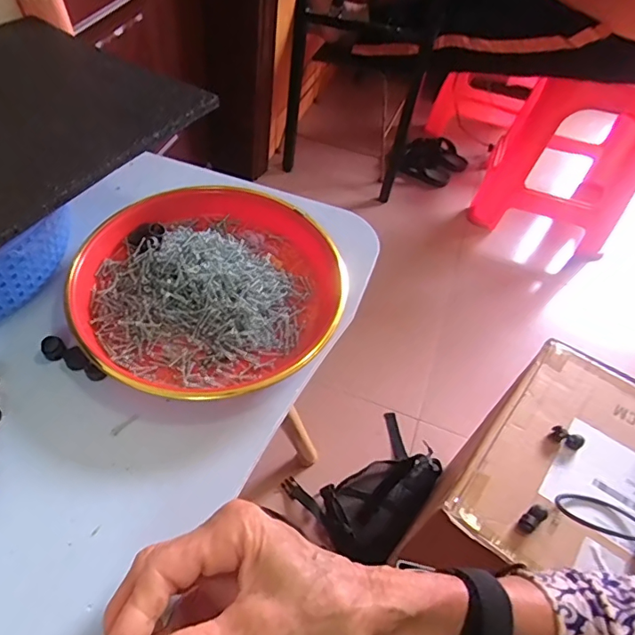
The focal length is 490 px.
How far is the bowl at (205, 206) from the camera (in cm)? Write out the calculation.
Endpoints: (65, 291), (349, 291)
Actual size ≈ 23.4 cm
Size in the image = 349 − 65 = 284 px
Depth = focal length × actual size ÷ size in the image = 490 × 23.4 ÷ 284 = 40.4 cm
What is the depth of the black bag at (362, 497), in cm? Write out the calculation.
Endpoints: (325, 537), (431, 449)
Actual size ≈ 27.1 cm
Size in the image = √((431 − 325)² + (537 − 449)²) = 138 px
Depth = focal length × actual size ÷ size in the image = 490 × 27.1 ÷ 138 = 96.2 cm
